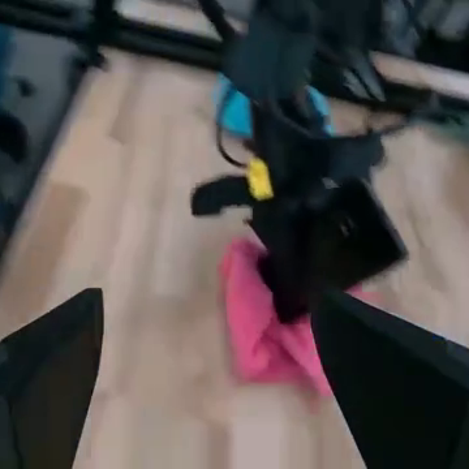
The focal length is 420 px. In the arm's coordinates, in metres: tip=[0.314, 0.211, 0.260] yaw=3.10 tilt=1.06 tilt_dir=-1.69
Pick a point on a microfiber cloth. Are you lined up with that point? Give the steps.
Microfiber cloth: at (274, 345)
Where the gripper would land if lowered straight down: below the image
Error right in the image ≈ 0.119 m
Error up in the image ≈ 0.118 m
Image right, in the arm's axes = (cos(yaw), sin(yaw)) = (cos(3.10), sin(3.10)) = (-0.999, 0.042)
Image up, in the arm's axes = (-sin(yaw), cos(yaw)) = (-0.042, -0.999)
Move = error right * image right + error up * image up = 0.119 * (-0.999, 0.042) + 0.118 * (-0.042, -0.999) = (-0.124, -0.113) m
Target = tip + move = (0.314, 0.211) + (-0.124, -0.113) = (0.190, 0.098) m
Distance to move = sqrt((-0.124)^2 + (-0.113)^2) = 0.168 m
Lined up (within 0.02 m)? 0.168 >= 0.02, so no
